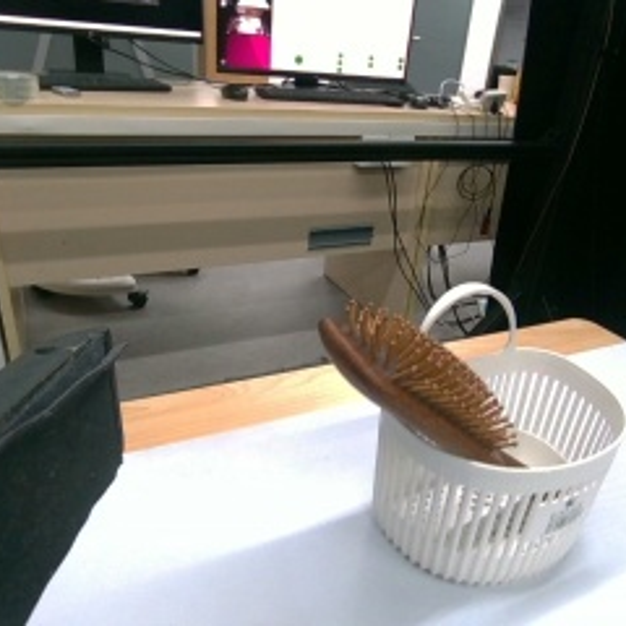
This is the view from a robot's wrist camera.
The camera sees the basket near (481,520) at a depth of 31.6 centimeters.
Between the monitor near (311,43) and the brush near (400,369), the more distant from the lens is the monitor.
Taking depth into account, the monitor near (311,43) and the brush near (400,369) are 164.6 centimeters apart.
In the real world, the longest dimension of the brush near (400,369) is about 11.5 centimeters.
